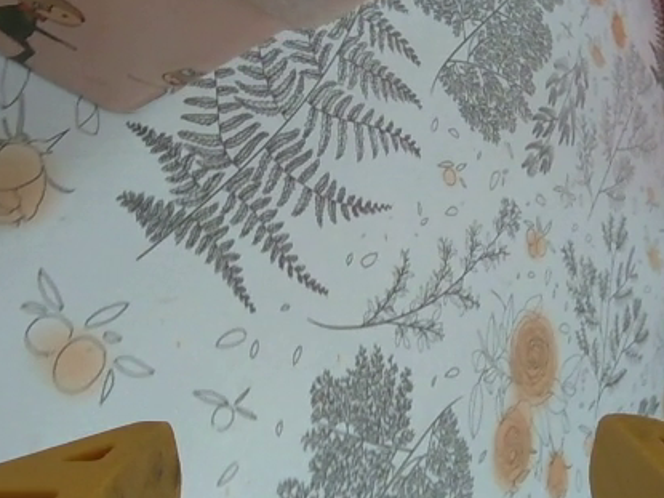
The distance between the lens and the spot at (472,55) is 27cm.
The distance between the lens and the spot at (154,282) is 17cm.
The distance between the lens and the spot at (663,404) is 37cm.
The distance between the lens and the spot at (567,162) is 32cm.
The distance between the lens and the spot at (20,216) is 15cm.
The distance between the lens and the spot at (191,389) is 17cm.
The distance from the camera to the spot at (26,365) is 14cm.
